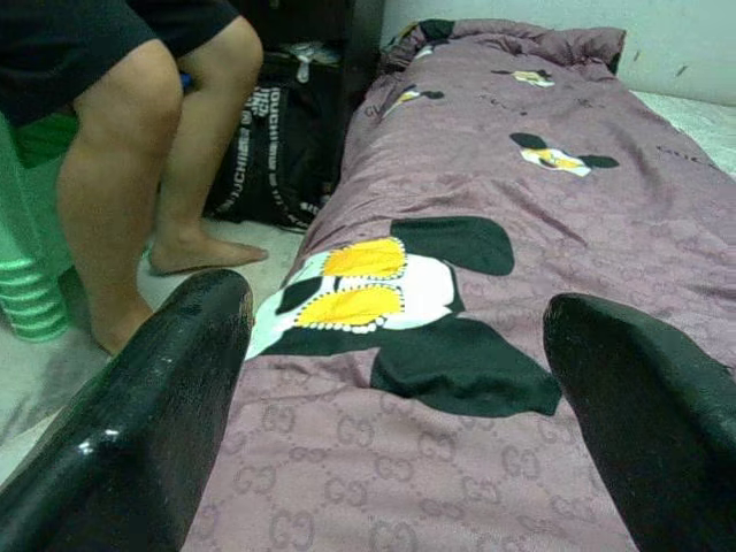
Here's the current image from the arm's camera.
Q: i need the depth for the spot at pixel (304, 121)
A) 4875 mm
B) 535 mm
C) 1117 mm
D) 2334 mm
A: C)
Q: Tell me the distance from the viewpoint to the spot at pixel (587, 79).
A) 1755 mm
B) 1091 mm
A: B)
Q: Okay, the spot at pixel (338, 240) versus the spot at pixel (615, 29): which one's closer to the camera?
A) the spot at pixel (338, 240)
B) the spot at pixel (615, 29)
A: A)
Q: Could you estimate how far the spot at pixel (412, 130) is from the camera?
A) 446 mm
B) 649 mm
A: B)
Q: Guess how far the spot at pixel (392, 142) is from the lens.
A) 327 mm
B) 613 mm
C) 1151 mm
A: B)
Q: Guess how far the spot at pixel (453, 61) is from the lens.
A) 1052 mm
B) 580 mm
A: A)
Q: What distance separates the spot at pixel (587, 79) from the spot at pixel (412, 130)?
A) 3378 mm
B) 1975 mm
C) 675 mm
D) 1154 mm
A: C)
